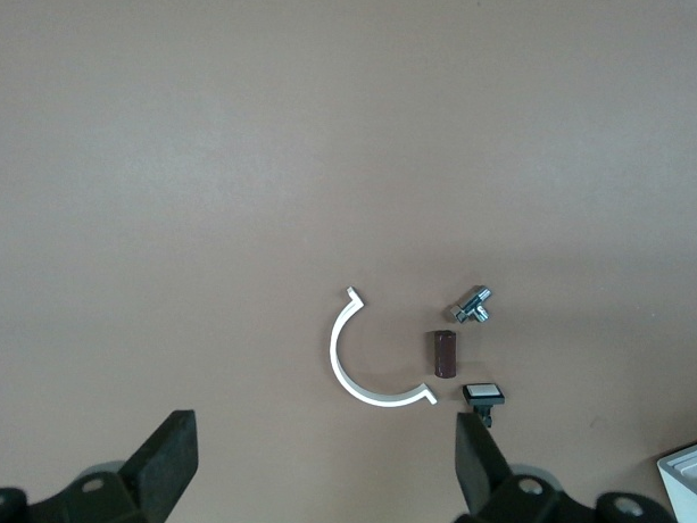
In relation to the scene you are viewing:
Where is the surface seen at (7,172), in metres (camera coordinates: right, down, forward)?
(-0.455, -0.119, 0.591)

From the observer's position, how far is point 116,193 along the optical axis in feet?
1.952

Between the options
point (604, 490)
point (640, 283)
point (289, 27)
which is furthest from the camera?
point (604, 490)

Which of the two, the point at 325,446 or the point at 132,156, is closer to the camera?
the point at 132,156

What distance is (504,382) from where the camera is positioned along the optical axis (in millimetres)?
629

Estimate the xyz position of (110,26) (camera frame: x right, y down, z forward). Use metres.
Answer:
(-0.304, -0.300, 0.569)

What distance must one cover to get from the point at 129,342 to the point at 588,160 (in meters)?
0.683

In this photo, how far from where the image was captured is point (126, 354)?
0.623m

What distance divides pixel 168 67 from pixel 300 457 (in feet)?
1.865

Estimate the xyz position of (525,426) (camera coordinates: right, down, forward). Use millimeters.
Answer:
(261, 244, 637)

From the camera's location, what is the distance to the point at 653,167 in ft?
1.941

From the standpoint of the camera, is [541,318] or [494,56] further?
[541,318]

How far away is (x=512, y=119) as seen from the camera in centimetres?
58.4

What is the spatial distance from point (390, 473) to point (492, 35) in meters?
0.625

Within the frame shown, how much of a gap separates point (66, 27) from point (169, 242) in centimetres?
29.8

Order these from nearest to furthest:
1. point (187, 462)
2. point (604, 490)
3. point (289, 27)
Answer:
1. point (187, 462)
2. point (289, 27)
3. point (604, 490)

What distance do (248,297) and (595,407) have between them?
529 mm

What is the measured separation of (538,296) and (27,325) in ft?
2.358

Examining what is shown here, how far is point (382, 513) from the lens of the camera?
65.4 cm

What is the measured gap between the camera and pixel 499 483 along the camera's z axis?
0.112 m

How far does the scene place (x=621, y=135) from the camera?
1.924ft

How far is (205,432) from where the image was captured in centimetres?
63.8

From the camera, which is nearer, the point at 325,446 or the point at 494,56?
the point at 494,56
